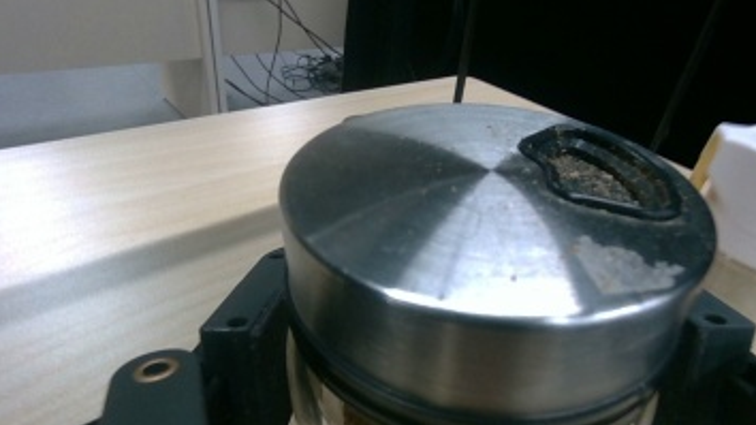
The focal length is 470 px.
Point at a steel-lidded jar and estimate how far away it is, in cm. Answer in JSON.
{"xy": [500, 240], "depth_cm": 5.9}
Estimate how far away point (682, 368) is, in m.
0.07
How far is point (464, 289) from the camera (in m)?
0.05
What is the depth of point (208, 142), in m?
0.48
